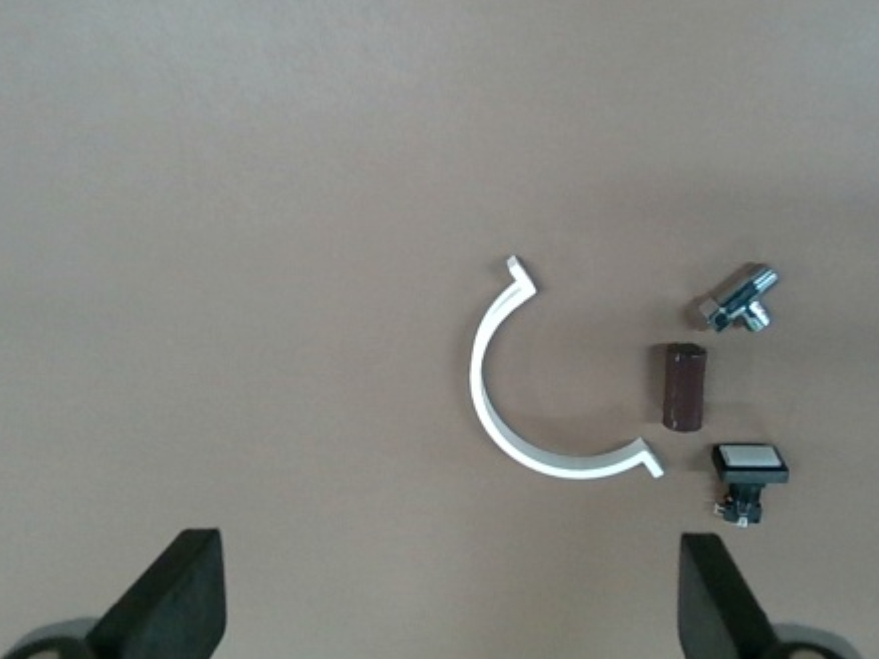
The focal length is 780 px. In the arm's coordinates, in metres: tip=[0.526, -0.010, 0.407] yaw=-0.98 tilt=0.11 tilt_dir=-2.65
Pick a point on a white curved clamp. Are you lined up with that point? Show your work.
White curved clamp: pixel (566, 466)
Spot straight below the gripper: (491, 258)
Gap right in the picture ≈ 0.054 m
Gap up in the picture ≈ -0.159 m
Picture right, in the arm's axes = (cos(yaw), sin(yaw)) = (cos(-0.98), sin(-0.98)) = (0.557, -0.830)
Picture up, in the arm's axes = (-sin(yaw), cos(yaw)) = (0.830, 0.557)
Move = gap right * picture right + gap up * picture up = 0.054 * (0.557, -0.830) + (-0.159) * (0.830, 0.557) = (-0.102, -0.133) m
Goal = tip + move = (0.526, -0.010) + (-0.102, -0.133) = (0.424, -0.143) m
Distance to move = sqrt((-0.102)^2 + (-0.133)^2) = 0.168 m
Lined up (within 0.02 m)? 0.168 >= 0.02, so no
